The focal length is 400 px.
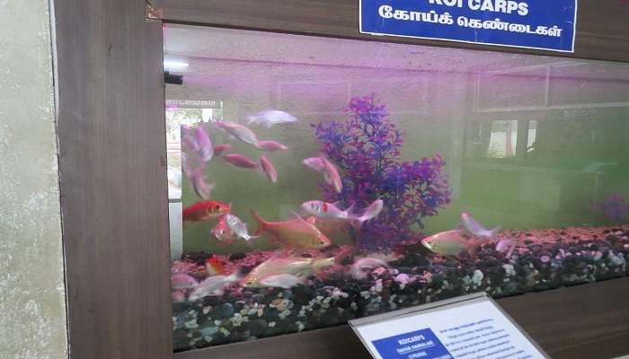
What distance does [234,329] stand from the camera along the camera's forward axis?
4.84ft

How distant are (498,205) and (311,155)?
108 centimetres

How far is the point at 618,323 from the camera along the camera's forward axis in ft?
6.58

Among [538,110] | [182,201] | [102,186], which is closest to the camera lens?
[102,186]

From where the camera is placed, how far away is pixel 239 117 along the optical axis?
155 cm

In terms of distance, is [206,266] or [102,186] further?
[206,266]

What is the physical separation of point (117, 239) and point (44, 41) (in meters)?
0.58

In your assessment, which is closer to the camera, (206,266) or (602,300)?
(206,266)

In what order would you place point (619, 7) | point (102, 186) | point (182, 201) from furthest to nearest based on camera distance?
point (619, 7), point (182, 201), point (102, 186)

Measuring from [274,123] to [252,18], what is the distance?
0.43m

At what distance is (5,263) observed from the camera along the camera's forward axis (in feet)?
3.64

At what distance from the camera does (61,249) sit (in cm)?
115

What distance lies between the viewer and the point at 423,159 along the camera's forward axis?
191 centimetres

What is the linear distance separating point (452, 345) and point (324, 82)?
1.08 meters

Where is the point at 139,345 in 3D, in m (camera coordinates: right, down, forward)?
(-0.55, 0.52, 1.25)

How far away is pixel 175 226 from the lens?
1368 millimetres

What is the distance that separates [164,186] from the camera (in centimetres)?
124

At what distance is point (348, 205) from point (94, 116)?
3.40 feet

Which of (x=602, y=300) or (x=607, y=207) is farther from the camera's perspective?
(x=607, y=207)

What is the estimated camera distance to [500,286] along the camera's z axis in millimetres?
1874

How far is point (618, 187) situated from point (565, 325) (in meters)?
1.05

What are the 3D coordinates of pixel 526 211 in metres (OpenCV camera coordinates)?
(1.17, 0.18, 2.22)

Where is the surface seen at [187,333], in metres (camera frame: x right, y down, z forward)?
(-0.44, 0.53, 1.39)
